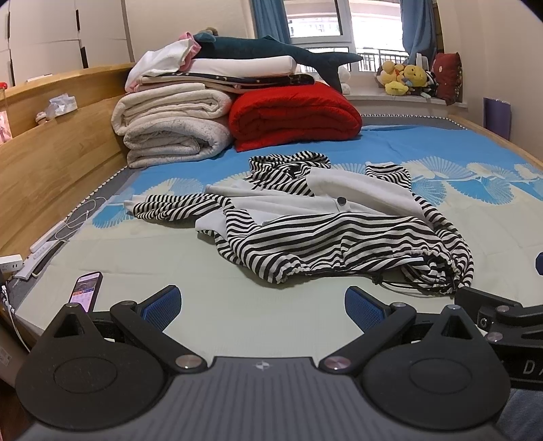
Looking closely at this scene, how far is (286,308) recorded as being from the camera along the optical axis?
0.356 metres

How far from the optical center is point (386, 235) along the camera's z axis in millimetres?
387

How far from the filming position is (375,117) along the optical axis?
1.224 metres

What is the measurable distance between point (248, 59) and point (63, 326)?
3.815ft

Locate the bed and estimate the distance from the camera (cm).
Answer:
(136, 258), 50.9 cm

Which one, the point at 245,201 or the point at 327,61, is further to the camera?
the point at 327,61

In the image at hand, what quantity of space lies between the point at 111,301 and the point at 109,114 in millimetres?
1028

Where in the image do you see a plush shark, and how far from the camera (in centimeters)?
(272, 51), 94.9 centimeters

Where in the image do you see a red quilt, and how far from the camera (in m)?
[292,115], 0.914 m

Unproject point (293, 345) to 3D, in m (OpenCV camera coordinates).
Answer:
(0.037, 0.158, 0.304)

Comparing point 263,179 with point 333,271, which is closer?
point 333,271

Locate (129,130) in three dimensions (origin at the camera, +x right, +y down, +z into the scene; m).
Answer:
(-0.648, -0.455, 0.993)

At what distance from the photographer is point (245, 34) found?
44.63 inches

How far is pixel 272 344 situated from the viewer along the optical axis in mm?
310

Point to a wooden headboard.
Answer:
(51,163)

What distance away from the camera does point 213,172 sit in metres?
0.864

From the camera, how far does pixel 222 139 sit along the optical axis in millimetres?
988

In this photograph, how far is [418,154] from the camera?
2.466 feet

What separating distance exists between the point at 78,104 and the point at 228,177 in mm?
819

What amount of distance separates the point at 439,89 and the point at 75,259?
2.022 metres

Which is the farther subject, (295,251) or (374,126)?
(374,126)

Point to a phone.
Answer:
(86, 291)
